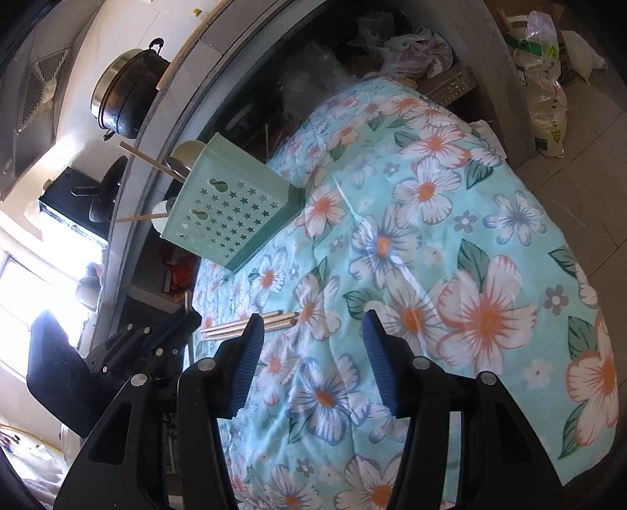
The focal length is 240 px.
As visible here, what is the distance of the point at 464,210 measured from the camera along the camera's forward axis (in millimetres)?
144

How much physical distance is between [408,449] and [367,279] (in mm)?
141

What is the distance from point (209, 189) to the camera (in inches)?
10.37

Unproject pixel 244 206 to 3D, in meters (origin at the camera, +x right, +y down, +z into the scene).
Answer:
(-0.083, -0.065, 0.288)

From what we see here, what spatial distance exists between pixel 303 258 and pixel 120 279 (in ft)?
2.728

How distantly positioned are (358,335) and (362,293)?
0.032 meters

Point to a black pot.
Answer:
(129,90)

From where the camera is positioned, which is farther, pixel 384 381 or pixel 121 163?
pixel 121 163

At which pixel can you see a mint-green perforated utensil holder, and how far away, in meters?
(231, 208), 0.289 meters

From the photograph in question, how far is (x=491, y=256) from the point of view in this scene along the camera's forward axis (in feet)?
0.395

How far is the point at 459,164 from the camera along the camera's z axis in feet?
0.523

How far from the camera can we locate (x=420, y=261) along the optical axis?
6.15 inches

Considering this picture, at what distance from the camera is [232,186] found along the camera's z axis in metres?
0.262

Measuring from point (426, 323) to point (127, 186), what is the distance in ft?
2.003

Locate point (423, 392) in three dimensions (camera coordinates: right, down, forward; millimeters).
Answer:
(35, 42, 61)

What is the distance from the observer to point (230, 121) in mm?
713

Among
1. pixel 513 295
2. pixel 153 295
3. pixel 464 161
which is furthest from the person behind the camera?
pixel 153 295

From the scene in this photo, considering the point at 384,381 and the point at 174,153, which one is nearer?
the point at 384,381

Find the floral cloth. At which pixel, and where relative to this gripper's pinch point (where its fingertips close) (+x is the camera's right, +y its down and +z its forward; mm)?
[431,235], offset (85, -53, 28)

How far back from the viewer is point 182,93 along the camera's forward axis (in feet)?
0.979
